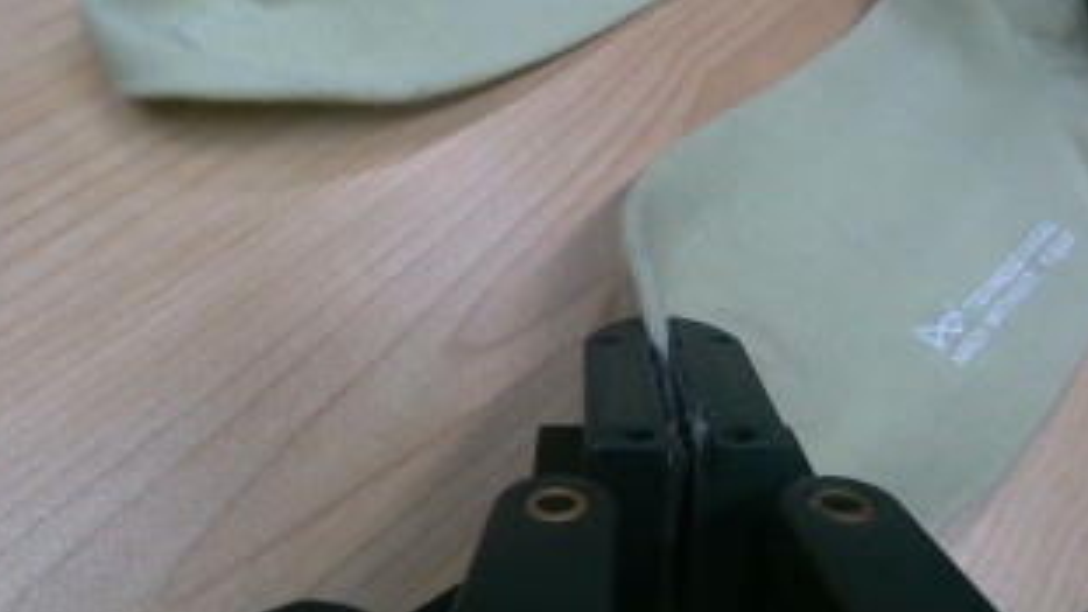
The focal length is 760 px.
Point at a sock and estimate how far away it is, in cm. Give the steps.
Location: (236, 19)
Edges: (85, 20), (620, 20)
Size in pixels = 620 − 85 = 535 px
Physical size ≈ 9.5 cm
Depth = focal length × physical size / size in pixels = 760 × 9.5 / 535 = 13.5 cm
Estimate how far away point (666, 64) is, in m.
0.153
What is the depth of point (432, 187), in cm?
12.8
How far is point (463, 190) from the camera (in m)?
0.129
